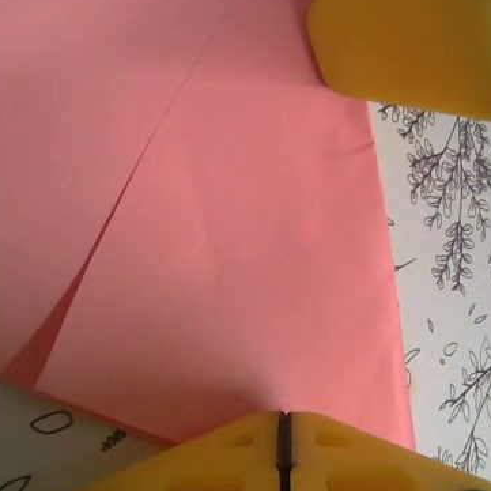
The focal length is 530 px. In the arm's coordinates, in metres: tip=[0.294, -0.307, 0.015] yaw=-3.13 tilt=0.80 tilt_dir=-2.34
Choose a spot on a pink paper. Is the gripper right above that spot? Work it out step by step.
Pink paper: pixel (235, 295)
Going straight down, the gripper lands at: (271, 432)
Offset right in the image ≈ -0.009 m
Offset up in the image ≈ 0.025 m
Image right, in the arm's axes = (cos(yaw), sin(yaw)) = (cos(-3.13), sin(-3.13)) = (-1.000, -0.012)
Image up, in the arm's axes = (-sin(yaw), cos(yaw)) = (0.012, -1.000)
Move = offset right × image right + offset up × image up = -0.009 × (-1.000, -0.012) + 0.025 × (0.012, -1.000) = (0.009, -0.025) m
Goal = tip + move = (0.294, -0.307) + (0.009, -0.025) = (0.303, -0.332) m
Distance to move = √(0.009² + (-0.025)²) = 0.027 m
Lined up (within 0.02 m)? 0.027 ≥ 0.02, so no
